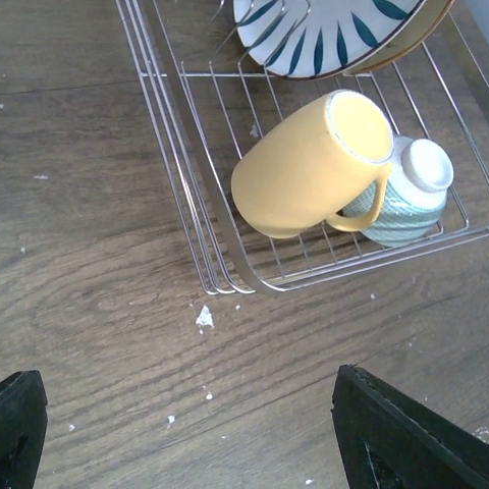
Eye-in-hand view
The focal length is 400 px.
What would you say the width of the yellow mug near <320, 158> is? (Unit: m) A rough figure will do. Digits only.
0.11
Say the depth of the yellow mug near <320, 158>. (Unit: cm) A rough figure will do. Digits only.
25
